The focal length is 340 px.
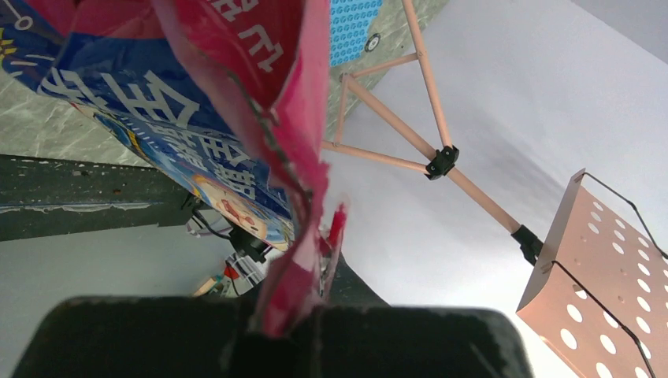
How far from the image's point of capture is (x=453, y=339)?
0.032 metres

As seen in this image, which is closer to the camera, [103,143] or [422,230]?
[103,143]

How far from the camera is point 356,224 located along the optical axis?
0.863m

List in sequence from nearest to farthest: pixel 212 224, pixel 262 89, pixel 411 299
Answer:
pixel 262 89
pixel 212 224
pixel 411 299

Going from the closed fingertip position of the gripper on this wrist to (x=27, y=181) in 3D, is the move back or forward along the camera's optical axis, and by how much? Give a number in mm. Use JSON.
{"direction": "forward", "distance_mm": 199}

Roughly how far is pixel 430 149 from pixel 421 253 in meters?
0.349

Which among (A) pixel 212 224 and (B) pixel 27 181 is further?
(A) pixel 212 224

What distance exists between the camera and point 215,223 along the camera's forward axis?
2.136 ft

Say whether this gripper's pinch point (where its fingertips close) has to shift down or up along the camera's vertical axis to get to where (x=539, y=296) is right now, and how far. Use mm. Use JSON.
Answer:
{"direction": "down", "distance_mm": 91}

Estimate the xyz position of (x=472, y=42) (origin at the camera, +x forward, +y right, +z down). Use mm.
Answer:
(780, 322, -345)

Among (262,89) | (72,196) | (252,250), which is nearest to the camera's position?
(262,89)

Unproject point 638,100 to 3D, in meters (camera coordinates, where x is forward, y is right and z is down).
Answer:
(0.683, 0.621, -0.185)

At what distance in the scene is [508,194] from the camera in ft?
2.470

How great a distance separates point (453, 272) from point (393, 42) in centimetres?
53.2

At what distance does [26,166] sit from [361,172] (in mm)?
648

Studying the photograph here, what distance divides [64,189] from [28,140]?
8.4 cm

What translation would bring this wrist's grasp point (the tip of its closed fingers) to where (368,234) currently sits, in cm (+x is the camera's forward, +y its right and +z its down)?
(70.4, 9.4, 9.0)

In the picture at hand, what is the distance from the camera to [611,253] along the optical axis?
48.3 centimetres

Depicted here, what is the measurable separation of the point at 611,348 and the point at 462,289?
1.396ft

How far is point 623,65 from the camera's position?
691 mm

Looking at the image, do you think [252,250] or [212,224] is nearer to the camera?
[252,250]

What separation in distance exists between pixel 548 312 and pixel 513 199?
1.488 ft

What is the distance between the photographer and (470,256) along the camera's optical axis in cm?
77.5

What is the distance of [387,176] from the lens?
839mm

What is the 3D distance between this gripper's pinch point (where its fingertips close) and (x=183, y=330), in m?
0.117

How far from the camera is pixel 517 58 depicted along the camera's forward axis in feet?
2.462

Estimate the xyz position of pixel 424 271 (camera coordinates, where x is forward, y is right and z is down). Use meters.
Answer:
(0.807, 0.216, 0.190)
